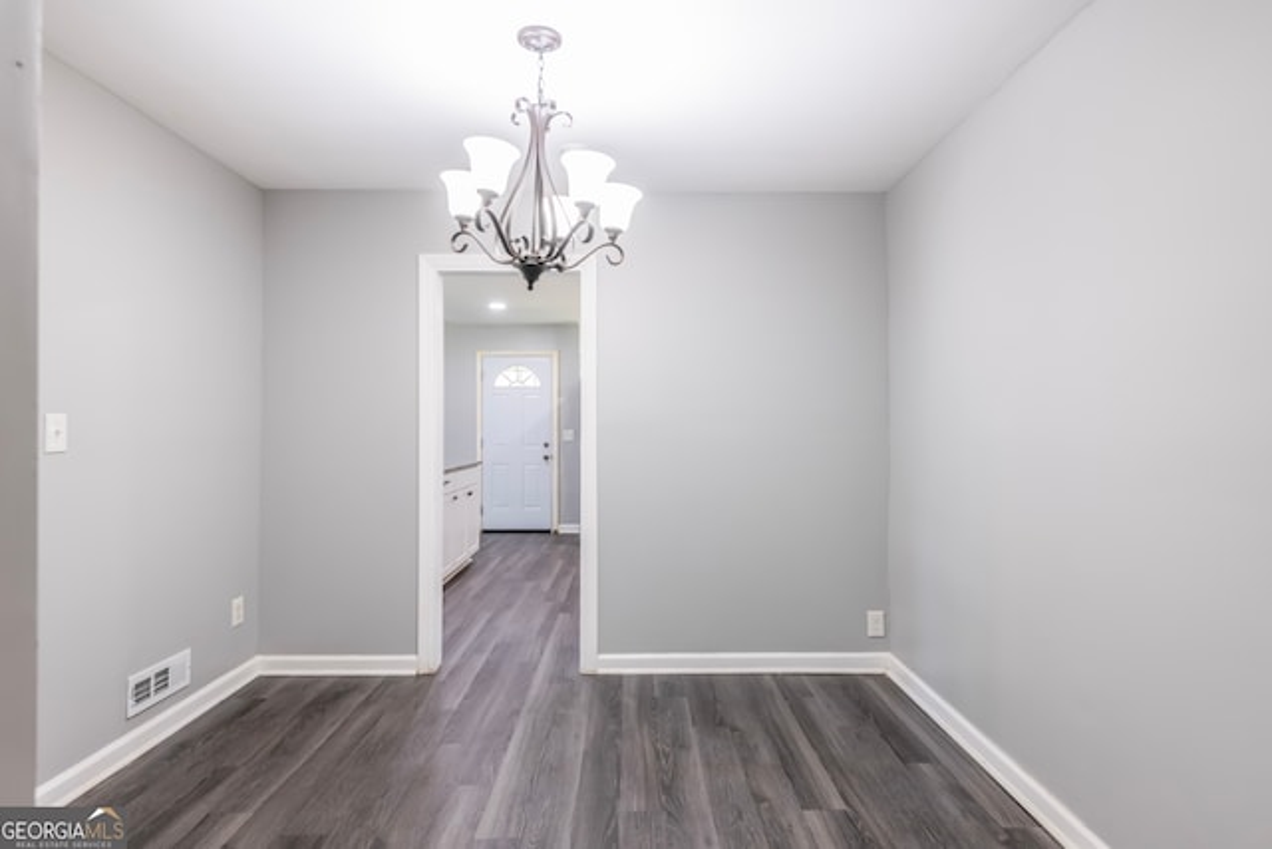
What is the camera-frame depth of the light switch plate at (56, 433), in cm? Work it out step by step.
Edge pixels: (56, 412), (56, 453)
True size across the view ~ 13.2 cm
Size in the image = 453 - 412 = 41 px
Focal length ~ 630 px
Depth = focal length * true size / size in the image = 630 * 13.2 / 41 = 202.8 cm
